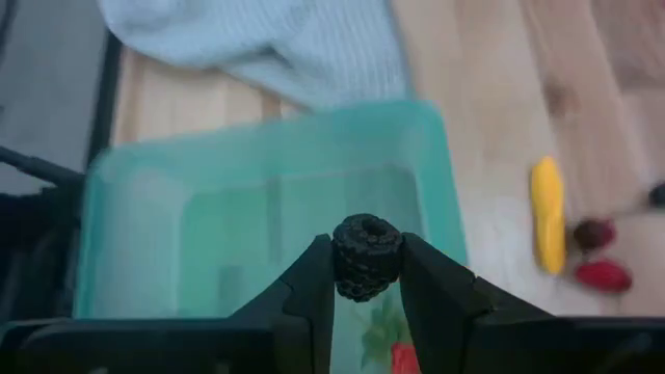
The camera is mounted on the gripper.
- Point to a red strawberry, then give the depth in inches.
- x=402, y=356, 6.6 inches
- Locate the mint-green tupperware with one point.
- x=240, y=219
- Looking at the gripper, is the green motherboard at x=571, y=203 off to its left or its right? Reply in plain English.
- I can't spot any green motherboard.
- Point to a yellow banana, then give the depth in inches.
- x=548, y=212, 7.4 inches
